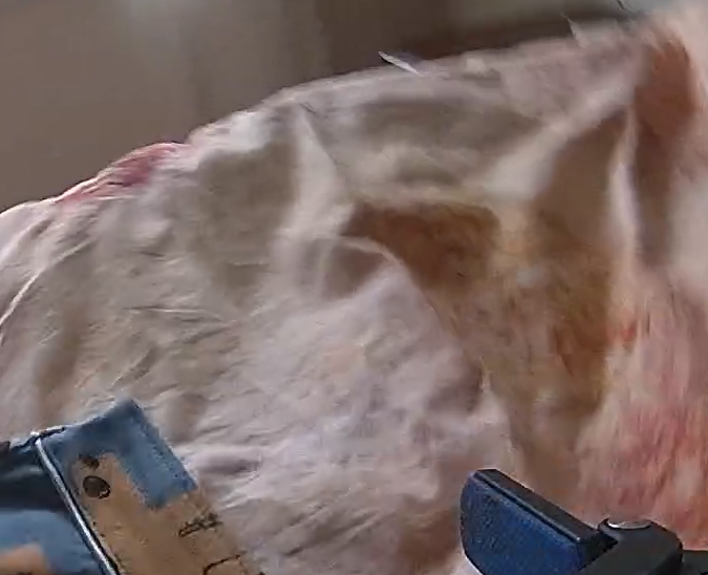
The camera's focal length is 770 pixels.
**Question:** What's the distance from my viewpoint to the pants seen at (113, 551)?
**Answer:** 192 millimetres

**Question:** Tell me the distance between the camera and the surface at (408, 295).
**Answer:** 273 millimetres

**Question:** Judging by depth only, is the surface at (478, 406) nearer to the viewer than the surface at (56, 349)? Answer yes or no.
**Answer:** yes

**Question:** What depth would a depth sensor at the camera report for the surface at (560, 459)?
**Answer:** 246 millimetres

**Question:** Along the viewing direction, how far away is the surface at (245, 191)?
**Answer:** 342 millimetres

**Question:** Report the depth value at the surface at (68, 112).
**Answer:** 1430 millimetres

**Question:** How far off is the surface at (424, 151) from whoever took this picture?
**Answer:** 366 millimetres

